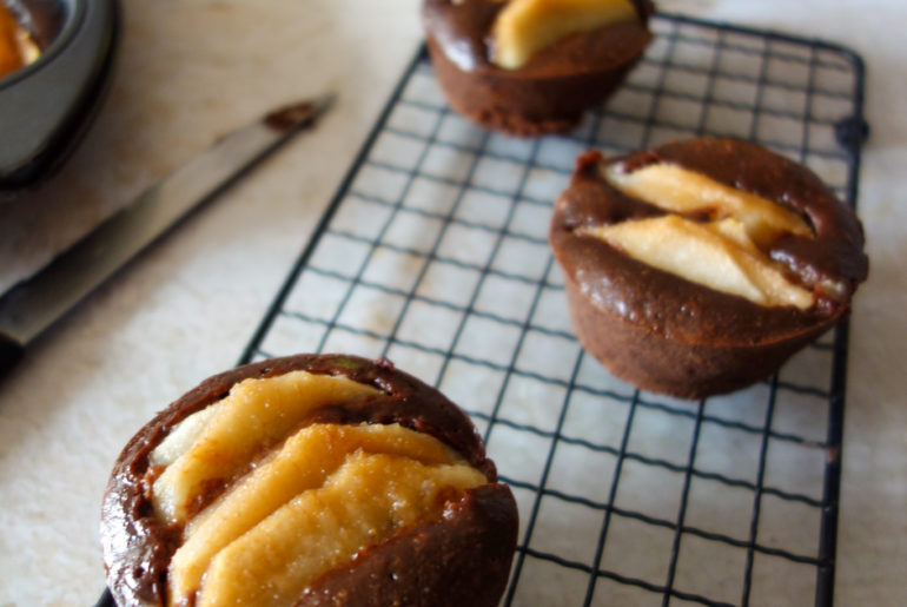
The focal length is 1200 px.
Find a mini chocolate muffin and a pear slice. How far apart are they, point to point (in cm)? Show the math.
Mini chocolate muffin: pixel (702, 263), depth ~ 26.3 cm
Pear slice: pixel (706, 257), depth ~ 26.3 cm
Difference across the image ~ 0.1 cm
Depth difference = 26.3 - 26.3 = 0.0 cm
Straight-line distance = sqrt(difference across the image**2 + depth difference**2) = sqrt(0.1**2 + 0.0**2) = 0.1 cm
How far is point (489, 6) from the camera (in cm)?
31.8
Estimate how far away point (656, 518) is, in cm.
26.8
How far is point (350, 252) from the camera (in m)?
0.32
